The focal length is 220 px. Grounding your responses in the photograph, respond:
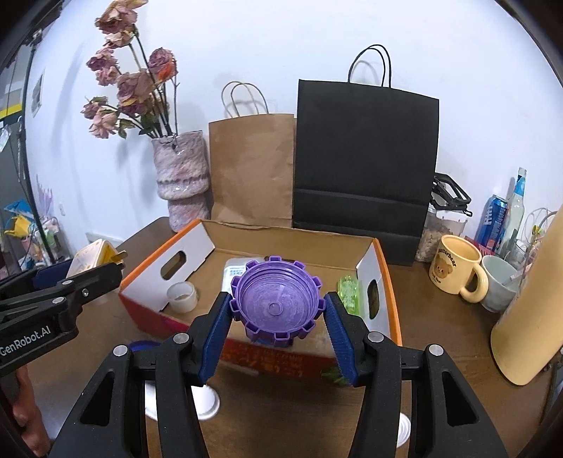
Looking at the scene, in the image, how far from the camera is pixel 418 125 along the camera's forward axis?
0.861 feet

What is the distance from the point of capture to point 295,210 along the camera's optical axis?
39.1 centimetres

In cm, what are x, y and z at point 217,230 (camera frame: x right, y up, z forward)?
(-11.5, 1.6, 39.7)

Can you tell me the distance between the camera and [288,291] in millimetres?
120

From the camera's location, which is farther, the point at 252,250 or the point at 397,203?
the point at 252,250

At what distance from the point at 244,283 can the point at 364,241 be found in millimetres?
269

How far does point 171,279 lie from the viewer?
304mm

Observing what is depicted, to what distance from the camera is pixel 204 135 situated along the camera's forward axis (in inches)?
18.51

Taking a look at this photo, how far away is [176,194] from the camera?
428mm

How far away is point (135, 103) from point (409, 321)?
23.05 inches

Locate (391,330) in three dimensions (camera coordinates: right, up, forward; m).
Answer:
(0.110, -0.090, 0.176)

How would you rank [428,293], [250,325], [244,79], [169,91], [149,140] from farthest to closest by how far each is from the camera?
[149,140] > [169,91] > [244,79] > [428,293] > [250,325]

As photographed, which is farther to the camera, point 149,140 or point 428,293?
point 149,140

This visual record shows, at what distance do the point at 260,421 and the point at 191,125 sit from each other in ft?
1.964

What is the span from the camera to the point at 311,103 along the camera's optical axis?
303mm

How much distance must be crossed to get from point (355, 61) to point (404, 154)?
23.1 centimetres

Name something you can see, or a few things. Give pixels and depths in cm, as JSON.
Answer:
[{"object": "green bottle", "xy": [348, 289], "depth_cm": 27.8}, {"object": "purple cap", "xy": [276, 299], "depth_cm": 11.7}]

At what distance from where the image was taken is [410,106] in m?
0.253
